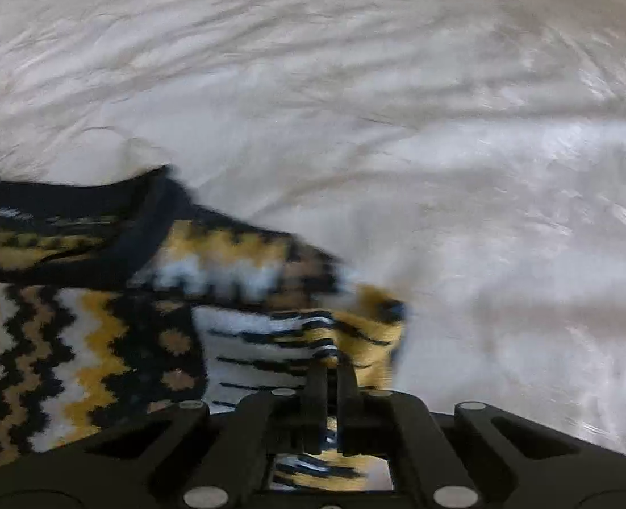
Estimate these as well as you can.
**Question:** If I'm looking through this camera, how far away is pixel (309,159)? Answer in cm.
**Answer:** around 23.6 cm

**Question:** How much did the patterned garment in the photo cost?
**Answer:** The photo doesn't show what the garment cost, so I can't tell.

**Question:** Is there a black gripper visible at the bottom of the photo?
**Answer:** Yes, a black gripper is visible at the bottom.

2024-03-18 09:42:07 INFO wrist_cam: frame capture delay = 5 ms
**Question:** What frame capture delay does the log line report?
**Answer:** The log line reports a frame capture delay of 5 ms.

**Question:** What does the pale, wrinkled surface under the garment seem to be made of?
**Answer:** Fabric

